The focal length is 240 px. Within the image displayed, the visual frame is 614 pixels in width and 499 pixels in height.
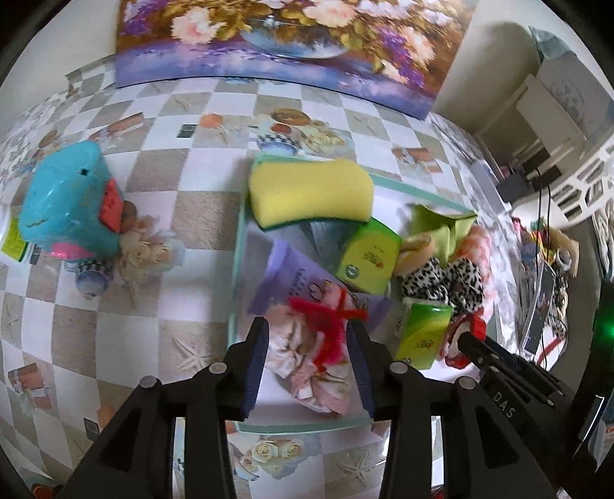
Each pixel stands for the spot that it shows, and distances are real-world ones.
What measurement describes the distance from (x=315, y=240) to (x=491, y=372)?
17.4cm

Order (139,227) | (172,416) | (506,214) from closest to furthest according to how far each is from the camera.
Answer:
(172,416) → (139,227) → (506,214)

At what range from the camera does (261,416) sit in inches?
5.89

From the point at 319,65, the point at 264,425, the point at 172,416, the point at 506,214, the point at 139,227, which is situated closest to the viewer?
the point at 172,416

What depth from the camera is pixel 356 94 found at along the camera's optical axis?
347mm

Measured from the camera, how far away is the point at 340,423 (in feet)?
0.473

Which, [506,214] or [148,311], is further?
[506,214]

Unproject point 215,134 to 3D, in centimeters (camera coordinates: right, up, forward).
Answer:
(-10.7, 13.6, 24.1)

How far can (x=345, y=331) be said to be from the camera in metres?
0.133

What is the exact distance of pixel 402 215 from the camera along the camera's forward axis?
262mm

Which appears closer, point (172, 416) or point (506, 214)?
point (172, 416)

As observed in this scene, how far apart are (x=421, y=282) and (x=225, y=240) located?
178 mm

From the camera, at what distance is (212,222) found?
203 millimetres

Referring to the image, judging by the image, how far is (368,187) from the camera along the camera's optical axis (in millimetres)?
175

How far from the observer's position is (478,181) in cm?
36.6

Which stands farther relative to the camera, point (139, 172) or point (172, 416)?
point (139, 172)

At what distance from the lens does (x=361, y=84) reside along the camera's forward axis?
33.0cm

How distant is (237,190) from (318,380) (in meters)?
0.183

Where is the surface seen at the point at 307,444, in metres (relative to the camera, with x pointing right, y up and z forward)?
(0.001, -0.163, 0.150)

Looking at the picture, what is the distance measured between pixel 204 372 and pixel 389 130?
0.388 metres

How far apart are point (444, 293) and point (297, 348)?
15.2 cm

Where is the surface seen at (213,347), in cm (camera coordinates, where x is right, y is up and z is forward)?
(-7.3, -7.6, 16.4)

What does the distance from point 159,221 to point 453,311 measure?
294 millimetres
